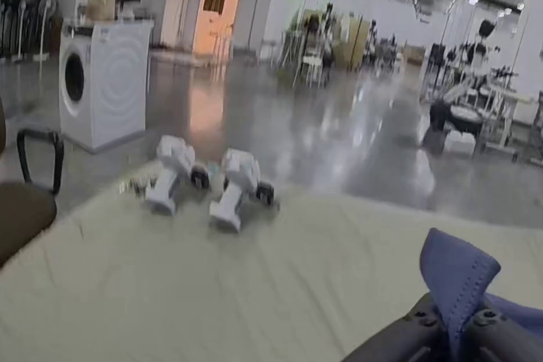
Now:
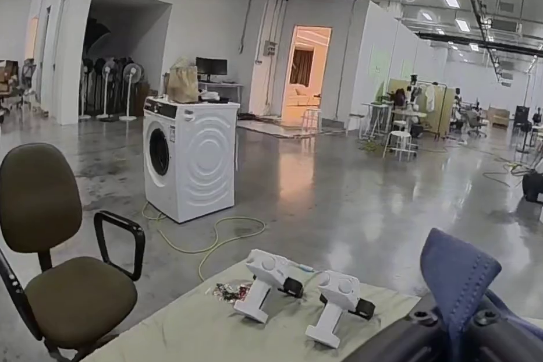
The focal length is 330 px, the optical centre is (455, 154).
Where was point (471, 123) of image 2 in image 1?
[384, 57]
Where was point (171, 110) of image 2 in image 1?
[88, 31]
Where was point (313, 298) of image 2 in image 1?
[218, 188]
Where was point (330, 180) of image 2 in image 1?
[240, 106]
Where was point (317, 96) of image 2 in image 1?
[230, 25]
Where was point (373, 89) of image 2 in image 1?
[288, 18]
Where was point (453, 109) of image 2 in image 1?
[367, 41]
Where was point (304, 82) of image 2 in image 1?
[218, 10]
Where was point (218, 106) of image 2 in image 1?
[133, 26]
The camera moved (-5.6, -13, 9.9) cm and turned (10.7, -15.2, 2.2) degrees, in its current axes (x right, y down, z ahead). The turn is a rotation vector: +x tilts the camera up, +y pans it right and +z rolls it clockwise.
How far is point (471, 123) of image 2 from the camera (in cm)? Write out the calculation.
Match in image 1: (384, 57)
Lens distortion: small
Without the rotation = (384, 57) rotated by (-10.7, 15.2, -2.2) degrees = (471, 124)
Shift in y = 124 - 123 = 1 px, too small to triangulate
Depth ~ 748.1 cm
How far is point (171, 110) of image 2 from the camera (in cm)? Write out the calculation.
Match in image 1: (88, 31)
Lens distortion: too large to triangulate
Depth ~ 164.4 cm
